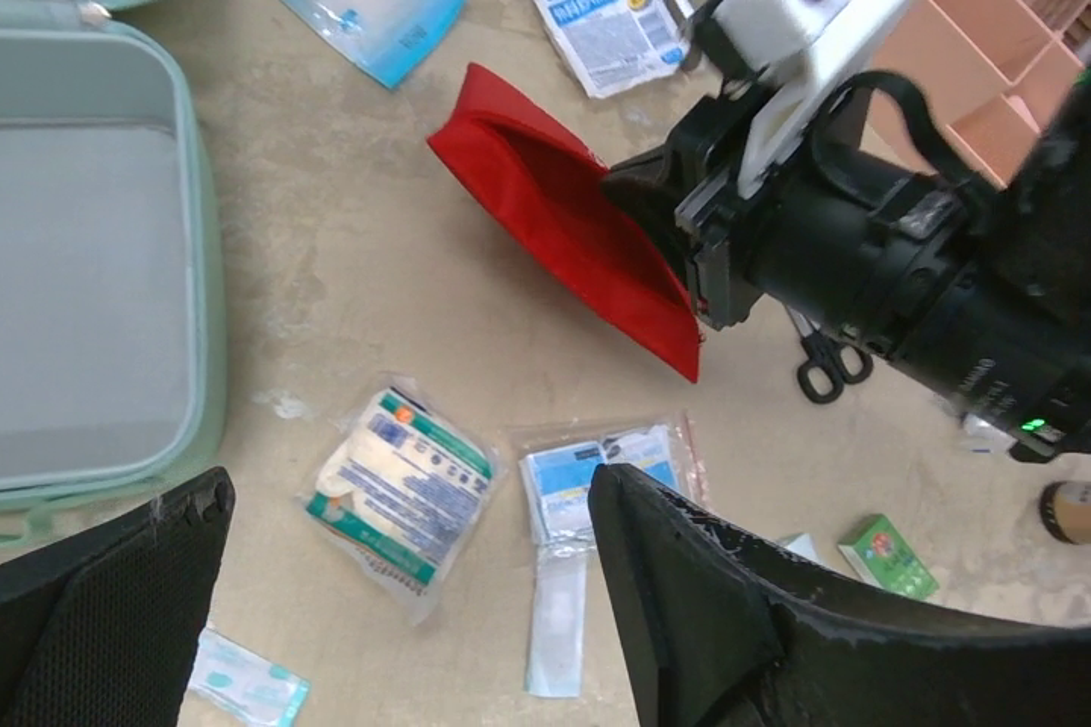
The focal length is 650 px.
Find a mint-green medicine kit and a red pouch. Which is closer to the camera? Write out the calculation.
Mint-green medicine kit: pixel (17, 299), depth: about 35.2 cm
Red pouch: pixel (531, 173), depth: about 31.9 cm
Comparison: 31.9 < 35.2
Closer: red pouch
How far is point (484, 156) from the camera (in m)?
0.303
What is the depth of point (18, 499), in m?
0.271
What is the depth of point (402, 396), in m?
0.382
